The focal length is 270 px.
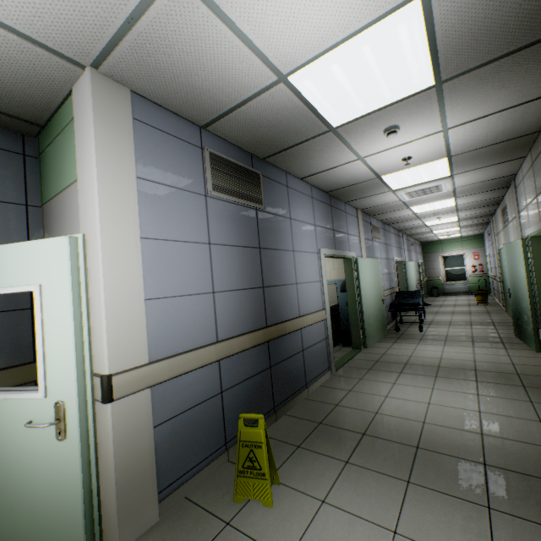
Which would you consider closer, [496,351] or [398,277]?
[496,351]

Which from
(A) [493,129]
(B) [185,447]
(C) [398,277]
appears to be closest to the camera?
(B) [185,447]

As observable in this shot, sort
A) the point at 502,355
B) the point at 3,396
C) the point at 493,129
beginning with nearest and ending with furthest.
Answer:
1. the point at 3,396
2. the point at 493,129
3. the point at 502,355

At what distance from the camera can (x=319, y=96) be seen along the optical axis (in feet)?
7.98

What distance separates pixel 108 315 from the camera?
73.0 inches

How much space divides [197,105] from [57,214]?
1.58 metres

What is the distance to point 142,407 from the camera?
198 cm

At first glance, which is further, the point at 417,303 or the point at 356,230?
the point at 417,303

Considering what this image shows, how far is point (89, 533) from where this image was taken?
1558 millimetres

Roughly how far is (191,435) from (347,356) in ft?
13.0

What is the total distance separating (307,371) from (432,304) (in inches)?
431

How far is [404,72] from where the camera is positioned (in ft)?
7.30

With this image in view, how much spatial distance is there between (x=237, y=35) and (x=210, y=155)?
1170mm

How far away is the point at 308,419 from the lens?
10.6ft

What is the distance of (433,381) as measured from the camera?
4.00 metres

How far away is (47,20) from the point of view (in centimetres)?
157

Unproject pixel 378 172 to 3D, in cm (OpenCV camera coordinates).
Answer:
(175, -159, 440)

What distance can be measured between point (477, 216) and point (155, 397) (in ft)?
36.4

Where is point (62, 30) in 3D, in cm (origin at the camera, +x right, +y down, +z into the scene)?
(-125, -145, 163)

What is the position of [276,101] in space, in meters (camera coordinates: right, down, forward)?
(0.06, -1.53, 2.44)

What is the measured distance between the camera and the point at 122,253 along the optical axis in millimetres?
1975

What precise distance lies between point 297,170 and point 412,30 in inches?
88.3

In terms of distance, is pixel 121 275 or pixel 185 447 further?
pixel 185 447
